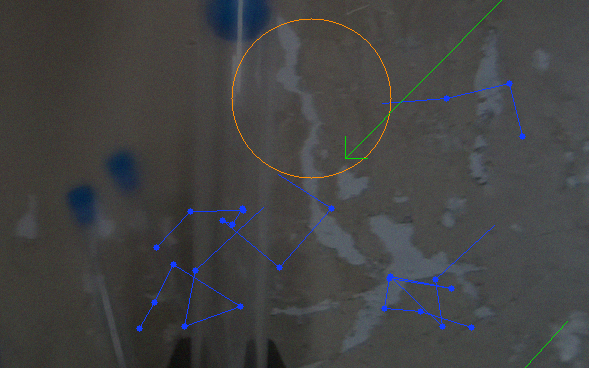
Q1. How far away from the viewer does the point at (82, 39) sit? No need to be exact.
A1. approx. 26 cm

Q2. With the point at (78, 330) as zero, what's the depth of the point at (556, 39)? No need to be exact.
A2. approx. -5 cm

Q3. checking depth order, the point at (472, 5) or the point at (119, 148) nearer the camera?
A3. the point at (472, 5)

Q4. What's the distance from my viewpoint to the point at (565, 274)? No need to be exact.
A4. approx. 18 cm

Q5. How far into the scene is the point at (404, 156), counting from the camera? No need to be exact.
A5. approx. 20 cm

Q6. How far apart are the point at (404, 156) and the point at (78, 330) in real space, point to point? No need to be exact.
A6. approx. 22 cm

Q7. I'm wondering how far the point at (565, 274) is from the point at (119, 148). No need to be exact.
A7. approx. 24 cm

